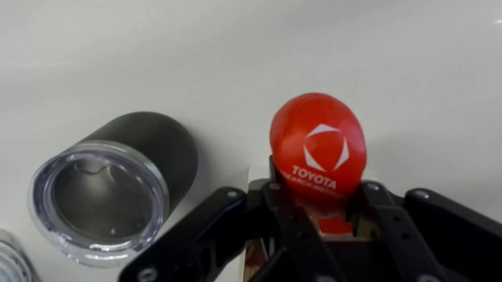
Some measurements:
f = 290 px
<question>Before I do anything, I need to know how wide the red Toyota-printed ball located at (318, 135) is. Report lengths in centimeters. Number only.</question>
<answer>4.4</answer>
<question>depth of the red Toyota-printed ball located at (318, 135)
Report lengths in centimeters. Number only.</question>
<answer>12.8</answer>
